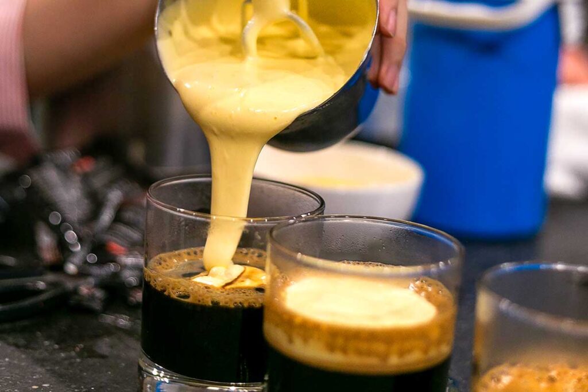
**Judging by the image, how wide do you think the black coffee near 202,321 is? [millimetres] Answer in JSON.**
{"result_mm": 74}

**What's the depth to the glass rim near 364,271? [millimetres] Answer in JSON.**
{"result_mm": 481}

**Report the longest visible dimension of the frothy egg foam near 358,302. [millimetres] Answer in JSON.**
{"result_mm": 64}

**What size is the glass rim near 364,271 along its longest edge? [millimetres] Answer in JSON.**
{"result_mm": 81}

